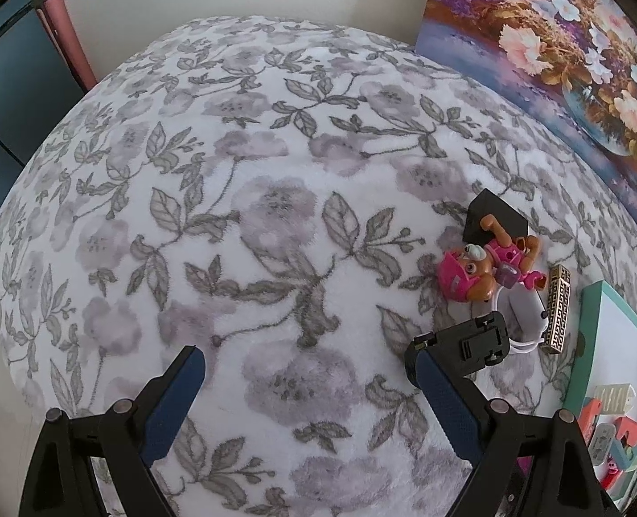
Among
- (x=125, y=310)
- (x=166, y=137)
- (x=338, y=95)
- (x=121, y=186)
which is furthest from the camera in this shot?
(x=338, y=95)

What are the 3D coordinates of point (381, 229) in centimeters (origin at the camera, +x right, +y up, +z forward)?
(4.7, 2.2, 20.0)

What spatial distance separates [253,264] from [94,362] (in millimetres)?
161

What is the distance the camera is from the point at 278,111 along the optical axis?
0.25 meters

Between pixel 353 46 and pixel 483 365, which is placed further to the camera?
pixel 353 46

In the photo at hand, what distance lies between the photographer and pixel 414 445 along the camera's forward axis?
0.475 ft

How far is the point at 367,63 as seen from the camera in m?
0.29

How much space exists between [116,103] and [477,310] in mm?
506

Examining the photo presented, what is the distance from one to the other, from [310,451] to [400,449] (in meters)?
0.06

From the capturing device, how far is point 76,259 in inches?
7.32

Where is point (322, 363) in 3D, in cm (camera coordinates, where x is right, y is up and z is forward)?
(0.3, -6.7, 16.5)

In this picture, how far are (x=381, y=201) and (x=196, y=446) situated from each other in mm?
227

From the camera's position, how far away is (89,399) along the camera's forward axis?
5.60 inches

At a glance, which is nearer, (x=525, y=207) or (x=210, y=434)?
(x=210, y=434)

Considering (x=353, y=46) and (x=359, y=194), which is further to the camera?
(x=353, y=46)

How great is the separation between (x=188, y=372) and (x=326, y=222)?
0.14 m

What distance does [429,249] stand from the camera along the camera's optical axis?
0.643 ft

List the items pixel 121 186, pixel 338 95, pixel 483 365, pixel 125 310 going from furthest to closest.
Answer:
pixel 338 95
pixel 121 186
pixel 125 310
pixel 483 365

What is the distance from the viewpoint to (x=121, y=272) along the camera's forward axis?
18.2 centimetres

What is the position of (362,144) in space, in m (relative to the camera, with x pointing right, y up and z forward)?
(0.040, 0.103, 0.230)

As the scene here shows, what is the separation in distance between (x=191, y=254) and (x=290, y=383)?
0.384 feet

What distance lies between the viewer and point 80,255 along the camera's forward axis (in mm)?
187

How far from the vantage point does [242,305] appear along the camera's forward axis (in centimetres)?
17.7
